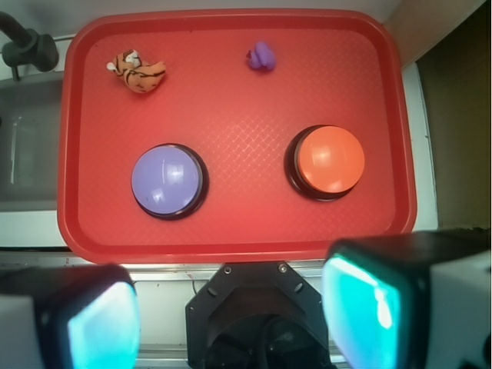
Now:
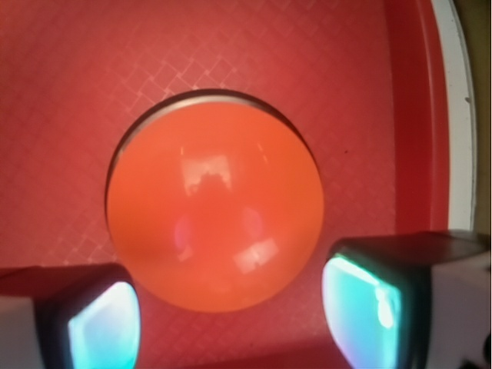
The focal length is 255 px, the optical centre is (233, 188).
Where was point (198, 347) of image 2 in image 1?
[308, 234]
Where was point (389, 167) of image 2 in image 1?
[391, 165]
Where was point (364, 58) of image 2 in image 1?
[379, 123]
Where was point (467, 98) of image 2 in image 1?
[428, 141]
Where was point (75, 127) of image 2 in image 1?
[273, 137]
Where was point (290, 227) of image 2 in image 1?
[355, 169]
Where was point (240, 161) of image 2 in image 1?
[341, 147]
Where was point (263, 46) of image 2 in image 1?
[342, 116]
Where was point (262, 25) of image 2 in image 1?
[342, 109]
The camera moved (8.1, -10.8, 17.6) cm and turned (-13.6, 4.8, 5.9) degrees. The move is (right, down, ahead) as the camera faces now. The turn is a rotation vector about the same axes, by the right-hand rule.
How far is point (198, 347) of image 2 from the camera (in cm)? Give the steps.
In image 1: (308, 234)
Lens distortion: too large to triangulate
Depth by eye ≈ 12.7 cm
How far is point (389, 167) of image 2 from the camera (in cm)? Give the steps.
In image 1: (391, 165)
Lens distortion: small
Corrected for the turn = (391, 165) rotated by (13.6, -4.8, -5.9) degrees = (365, 89)
Disparity in y = 89 - 167 = -78 px
Pixels from centre = 89 - 188 = -99 px
Depth = (focal length × move down - pixels from centre × move ahead) / disparity = (255 × (-10.8) - (-99) × 17.6) / (-78) = (-2754 - (-1742.4)) / (-78) = -1011.6 / (-78) = 13.0 cm
